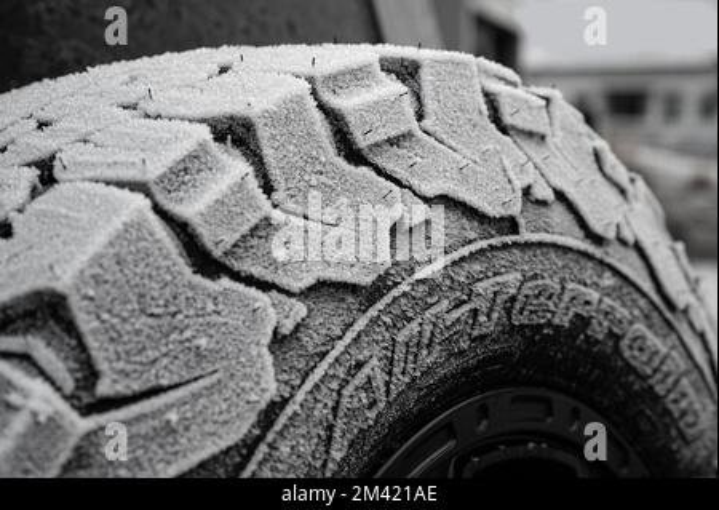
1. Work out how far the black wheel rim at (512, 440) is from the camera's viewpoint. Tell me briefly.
The depth of the black wheel rim at (512, 440) is 172.3 centimeters.
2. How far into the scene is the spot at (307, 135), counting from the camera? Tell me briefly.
In camera coordinates, the spot at (307, 135) has a depth of 149.6 centimeters.
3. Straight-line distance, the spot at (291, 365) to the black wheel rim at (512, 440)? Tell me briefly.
The distance from the spot at (291, 365) to the black wheel rim at (512, 440) is 44.3 centimeters.
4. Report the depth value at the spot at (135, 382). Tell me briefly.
The range from the camera to the spot at (135, 382) is 132.2 centimeters.
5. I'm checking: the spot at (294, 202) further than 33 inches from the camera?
yes
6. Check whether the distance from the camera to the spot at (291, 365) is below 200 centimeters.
yes
